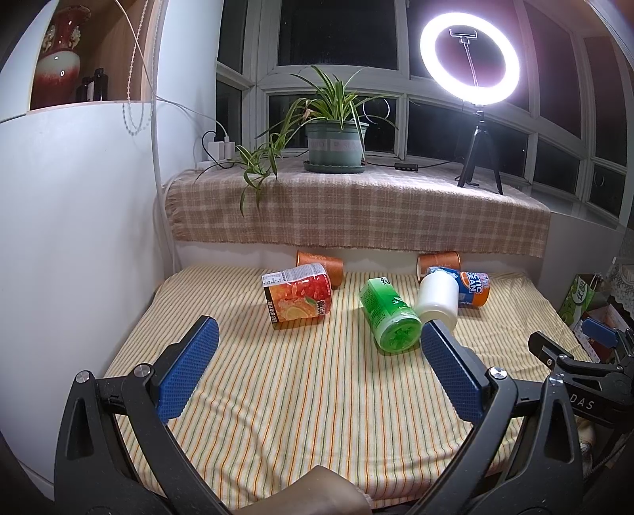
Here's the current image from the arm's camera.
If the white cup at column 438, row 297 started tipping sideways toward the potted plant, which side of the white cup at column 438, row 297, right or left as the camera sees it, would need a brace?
left

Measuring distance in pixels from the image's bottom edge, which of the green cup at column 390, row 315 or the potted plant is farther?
the potted plant

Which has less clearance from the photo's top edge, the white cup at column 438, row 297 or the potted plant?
the potted plant

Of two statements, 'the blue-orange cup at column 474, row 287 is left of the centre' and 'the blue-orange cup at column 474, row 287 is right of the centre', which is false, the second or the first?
the first

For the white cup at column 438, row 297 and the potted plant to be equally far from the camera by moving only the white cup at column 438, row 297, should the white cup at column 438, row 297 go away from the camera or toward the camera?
away from the camera

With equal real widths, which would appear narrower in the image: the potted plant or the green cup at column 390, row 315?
the potted plant

